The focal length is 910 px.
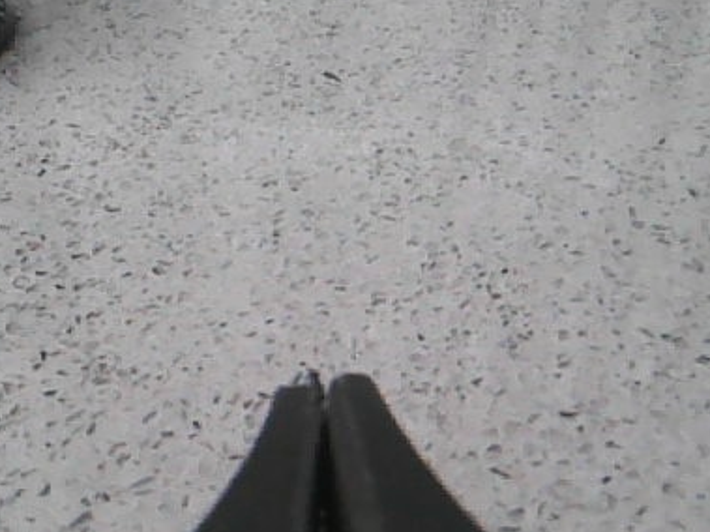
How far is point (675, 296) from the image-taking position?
19.0 centimetres

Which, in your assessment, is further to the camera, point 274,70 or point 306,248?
point 274,70

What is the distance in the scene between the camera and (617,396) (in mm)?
171

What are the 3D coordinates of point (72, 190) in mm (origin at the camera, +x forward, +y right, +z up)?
(218, -68, 18)

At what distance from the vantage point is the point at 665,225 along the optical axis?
0.682 feet

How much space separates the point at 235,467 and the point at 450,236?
7.4 cm

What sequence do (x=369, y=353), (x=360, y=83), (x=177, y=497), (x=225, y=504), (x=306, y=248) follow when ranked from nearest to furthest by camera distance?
1. (x=225, y=504)
2. (x=177, y=497)
3. (x=369, y=353)
4. (x=306, y=248)
5. (x=360, y=83)

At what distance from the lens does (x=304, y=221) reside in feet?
0.685

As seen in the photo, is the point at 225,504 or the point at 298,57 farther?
the point at 298,57

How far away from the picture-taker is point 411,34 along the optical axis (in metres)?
0.277

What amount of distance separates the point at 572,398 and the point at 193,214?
0.094 meters

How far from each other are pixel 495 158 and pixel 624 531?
10.3cm

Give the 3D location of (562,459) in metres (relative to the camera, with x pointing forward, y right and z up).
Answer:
(0.161, 0.035, -0.033)

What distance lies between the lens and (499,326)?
7.25 inches

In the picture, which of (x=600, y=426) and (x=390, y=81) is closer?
(x=600, y=426)

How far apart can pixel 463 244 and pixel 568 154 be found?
4.5 centimetres

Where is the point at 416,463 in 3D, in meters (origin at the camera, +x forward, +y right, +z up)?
(0.092, 0.006, -0.019)

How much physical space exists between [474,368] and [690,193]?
77 mm

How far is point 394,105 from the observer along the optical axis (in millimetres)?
246

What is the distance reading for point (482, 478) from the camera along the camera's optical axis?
0.518 feet

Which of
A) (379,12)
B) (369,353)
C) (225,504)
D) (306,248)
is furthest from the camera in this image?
(379,12)

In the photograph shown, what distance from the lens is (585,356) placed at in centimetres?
17.9
